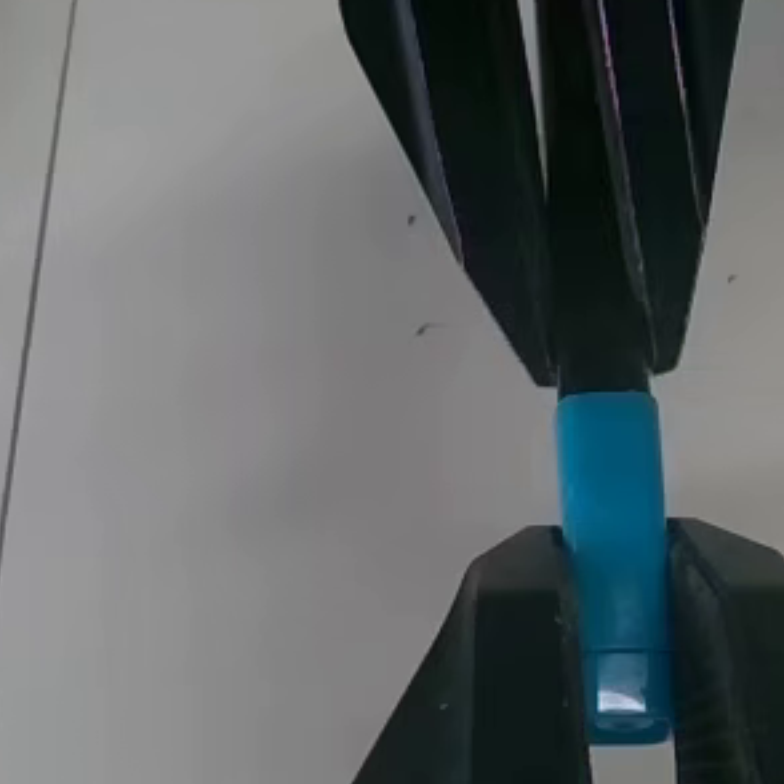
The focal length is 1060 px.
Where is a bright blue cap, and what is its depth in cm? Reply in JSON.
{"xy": [612, 473], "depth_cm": 10.1}
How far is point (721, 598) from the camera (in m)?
0.079
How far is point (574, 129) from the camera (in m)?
0.101
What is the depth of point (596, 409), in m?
0.101
